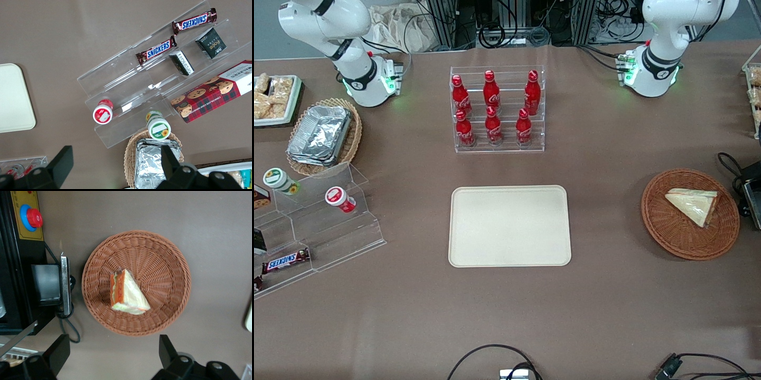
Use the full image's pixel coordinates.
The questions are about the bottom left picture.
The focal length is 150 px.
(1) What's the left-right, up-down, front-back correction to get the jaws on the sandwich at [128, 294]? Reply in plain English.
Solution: About 1.6 centimeters to the right, 0.3 centimeters up and 20.2 centimeters forward.
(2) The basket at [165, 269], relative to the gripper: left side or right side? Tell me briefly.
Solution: Confirmed: right.
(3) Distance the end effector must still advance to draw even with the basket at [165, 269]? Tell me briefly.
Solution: 28.5 centimeters from the fingertips.
